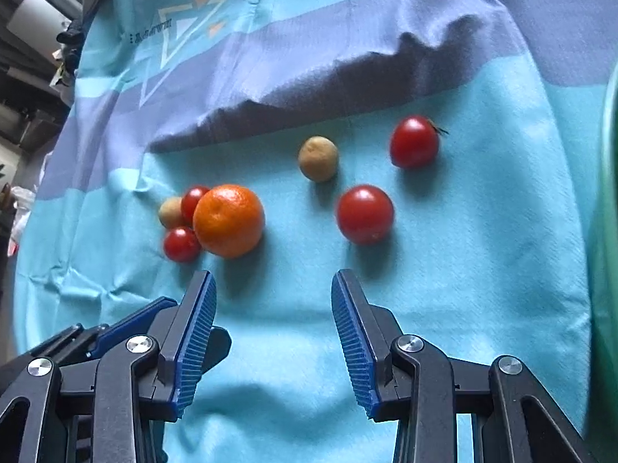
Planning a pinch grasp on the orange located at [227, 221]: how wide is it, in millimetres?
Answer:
44
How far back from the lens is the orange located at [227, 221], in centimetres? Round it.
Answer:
21
